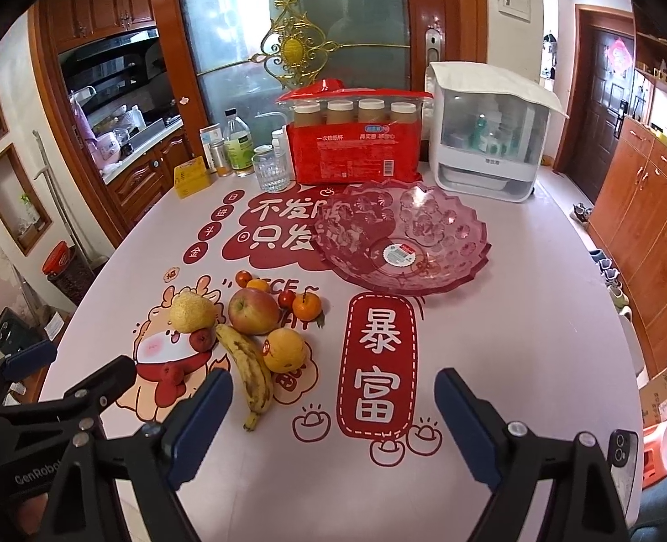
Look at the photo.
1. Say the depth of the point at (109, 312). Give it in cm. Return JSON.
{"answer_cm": 42.8}
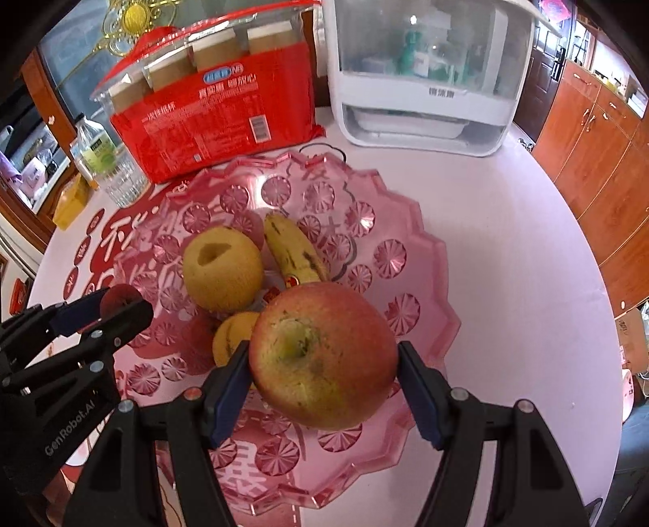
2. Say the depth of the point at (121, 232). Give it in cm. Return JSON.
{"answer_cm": 28.4}
